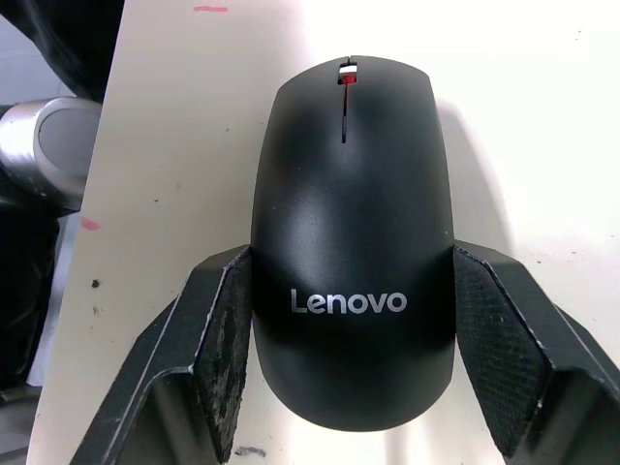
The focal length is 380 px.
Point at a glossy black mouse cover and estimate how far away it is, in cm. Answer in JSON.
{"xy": [354, 236], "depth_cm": 8.5}
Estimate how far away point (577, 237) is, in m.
0.12
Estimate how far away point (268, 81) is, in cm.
15.0
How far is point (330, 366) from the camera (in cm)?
8.2
